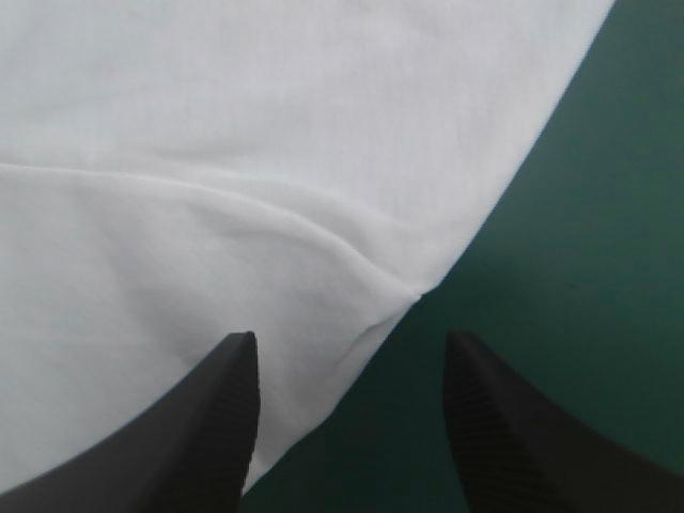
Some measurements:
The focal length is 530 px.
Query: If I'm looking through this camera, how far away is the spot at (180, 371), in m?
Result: 0.158 m
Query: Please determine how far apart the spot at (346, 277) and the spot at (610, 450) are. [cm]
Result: 9.0 cm
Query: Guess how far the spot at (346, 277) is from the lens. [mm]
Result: 154 mm
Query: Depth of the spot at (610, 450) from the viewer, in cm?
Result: 7.3 cm
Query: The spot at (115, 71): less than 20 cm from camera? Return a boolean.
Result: true
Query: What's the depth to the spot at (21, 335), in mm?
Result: 156 mm
